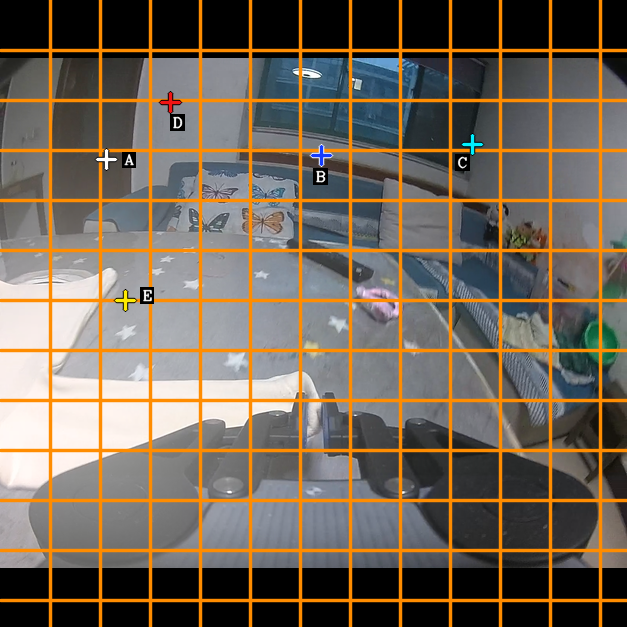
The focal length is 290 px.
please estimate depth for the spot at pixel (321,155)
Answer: 203 centimeters.
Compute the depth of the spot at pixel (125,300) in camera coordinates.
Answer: 30 centimeters.
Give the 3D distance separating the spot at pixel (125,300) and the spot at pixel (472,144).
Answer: 315 centimeters.
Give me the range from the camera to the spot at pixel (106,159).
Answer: 155 centimeters.
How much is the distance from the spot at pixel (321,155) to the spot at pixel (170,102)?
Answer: 124 centimeters.
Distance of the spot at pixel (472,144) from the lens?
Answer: 215 centimeters.
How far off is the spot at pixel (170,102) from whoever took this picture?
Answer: 132 centimeters.
